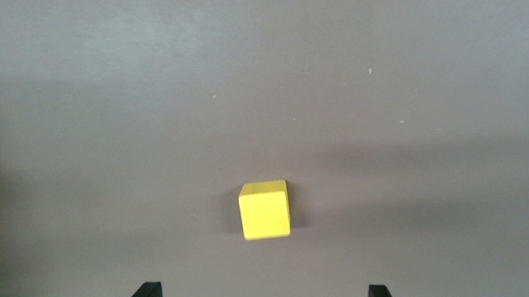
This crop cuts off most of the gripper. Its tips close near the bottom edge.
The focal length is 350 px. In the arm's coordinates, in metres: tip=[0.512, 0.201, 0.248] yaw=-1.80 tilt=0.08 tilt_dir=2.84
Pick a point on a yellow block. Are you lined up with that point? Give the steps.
Yellow block: pixel (264, 205)
Going straight down, the gripper lands at: (281, 175)
Error right in the picture ≈ -0.016 m
Error up in the picture ≈ -0.019 m
Picture right, in the arm's axes = (cos(yaw), sin(yaw)) = (cos(-1.80), sin(-1.80)) = (-0.227, -0.974)
Picture up, in the arm's axes = (-sin(yaw), cos(yaw)) = (0.974, -0.227)
Move = error right * picture right + error up * picture up = -0.016 * (-0.227, -0.974) + (-0.019) * (0.974, -0.227) = (-0.015, 0.020) m
Target = tip + move = (0.512, 0.201) + (-0.015, 0.020) = (0.497, 0.221) m
Length of the move = sqrt((-0.015)^2 + 0.020^2) = 0.025 m
Lined up (within 0.02 m)? 0.025 >= 0.02, so no
